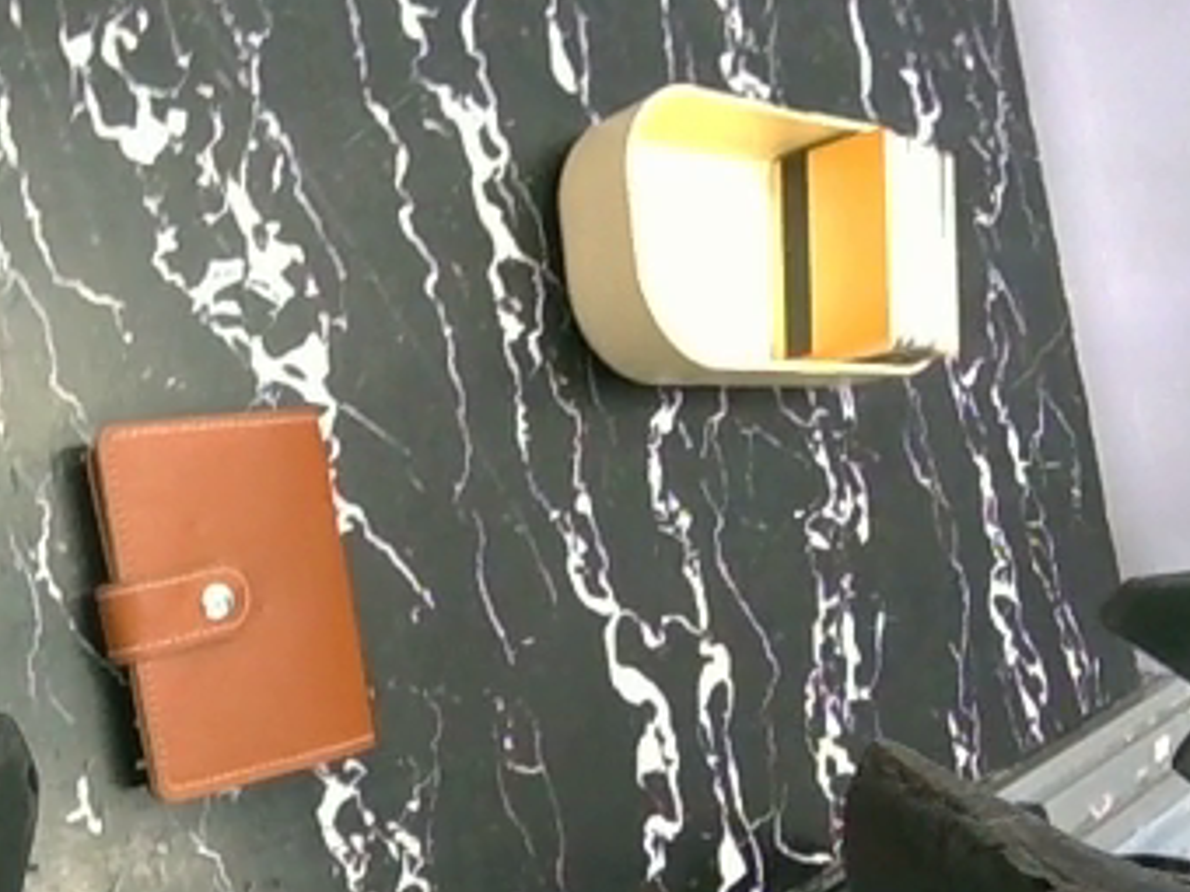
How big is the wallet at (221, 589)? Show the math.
True size ≈ 10.2 cm
Endpoints: (194, 422), (254, 781)
Size in pixels = √((254 − 194)² + (781 − 422)²) = 364 px
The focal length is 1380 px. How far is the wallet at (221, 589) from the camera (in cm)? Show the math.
Distance from the camera = focal length × true size / size in pixels = 1380 × 10.2 / 364 = 38.7 cm
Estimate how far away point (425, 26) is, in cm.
47.1
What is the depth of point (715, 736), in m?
0.536
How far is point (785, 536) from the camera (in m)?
0.571
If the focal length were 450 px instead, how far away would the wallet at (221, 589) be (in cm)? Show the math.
Distance from the camera = focal length × true size / size in pixels = 450 × 10.2 / 364 = 12.6 cm
